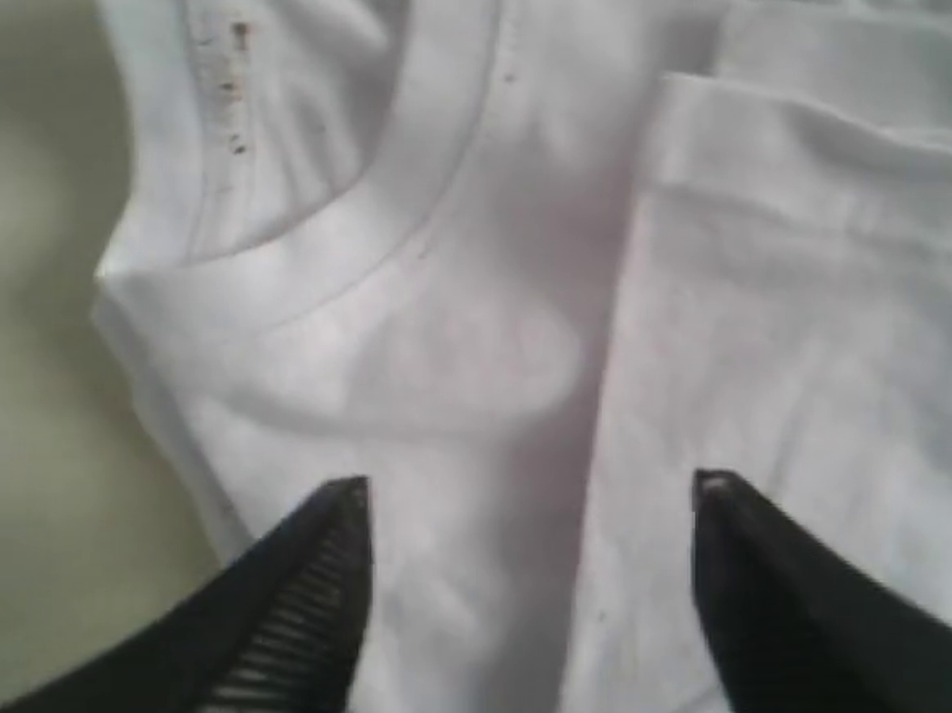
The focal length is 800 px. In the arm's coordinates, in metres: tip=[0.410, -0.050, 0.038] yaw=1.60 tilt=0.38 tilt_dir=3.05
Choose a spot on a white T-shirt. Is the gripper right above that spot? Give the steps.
White T-shirt: at (357, 273)
Where the gripper would land: (514, 466)
Offset right in the picture ≈ -0.035 m
Offset up in the picture ≈ 0.042 m
Picture right, in the arm's axes = (cos(yaw), sin(yaw)) = (cos(1.60), sin(1.60)) = (-0.029, 1.000)
Picture up, in the arm's axes = (-sin(yaw), cos(yaw)) = (-1.000, -0.029)
Move = offset right × picture right + offset up × picture up = -0.035 × (-0.029, 1.000) + 0.042 × (-1.000, -0.029) = (-0.041, -0.036) m
Goal = tip + move = (0.410, -0.050) + (-0.041, -0.036) = (0.369, -0.086) m
Length of the move = √((-0.041)² + (-0.036)²) = 0.055 m
Lined up (within 0.02 m)? 0.055 ≥ 0.02, so no
